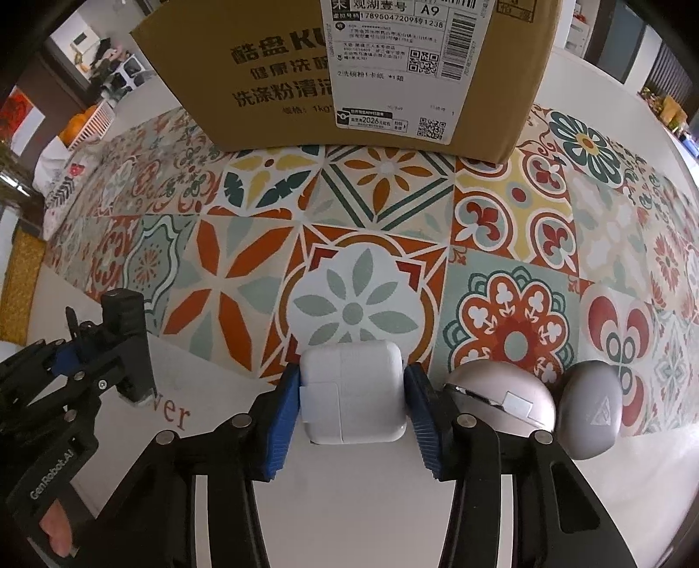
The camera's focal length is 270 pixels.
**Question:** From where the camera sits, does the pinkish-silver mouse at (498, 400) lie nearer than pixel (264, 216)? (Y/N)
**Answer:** Y.

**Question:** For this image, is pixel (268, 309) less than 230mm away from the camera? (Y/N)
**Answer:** Y.

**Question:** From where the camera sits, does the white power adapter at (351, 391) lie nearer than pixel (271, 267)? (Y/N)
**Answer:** Y.

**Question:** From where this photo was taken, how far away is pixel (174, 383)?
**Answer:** About 152mm.

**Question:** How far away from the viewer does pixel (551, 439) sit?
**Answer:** About 56mm.

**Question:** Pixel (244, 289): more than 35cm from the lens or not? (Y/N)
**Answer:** N.

